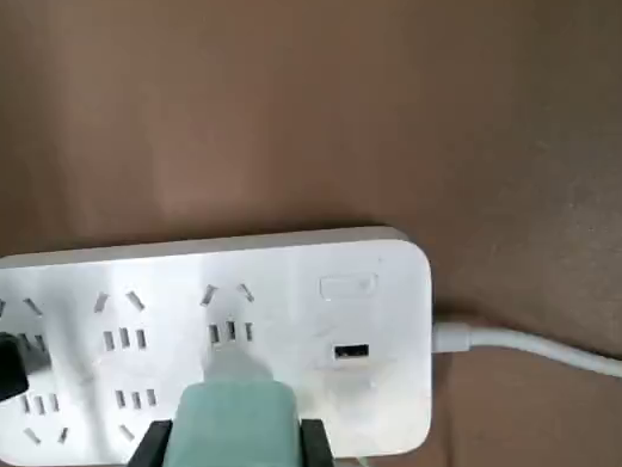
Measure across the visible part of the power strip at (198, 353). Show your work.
Actual size ≈ 15.0 cm
Opposite edges: (39, 364), (430, 337)
Size in pixels = √((430 - 39)² + (364 - 337)²) = 392 px
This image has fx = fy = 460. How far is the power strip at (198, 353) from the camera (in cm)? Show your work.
Depth = focal length · actual size / size in pixels = 460 · 15.0 / 392 = 17.6 cm
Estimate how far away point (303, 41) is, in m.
0.17
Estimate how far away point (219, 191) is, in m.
0.19
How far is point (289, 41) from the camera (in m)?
0.17
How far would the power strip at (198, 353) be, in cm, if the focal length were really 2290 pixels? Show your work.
Depth = focal length · actual size / size in pixels = 2290 · 15.0 / 392 = 87.6 cm
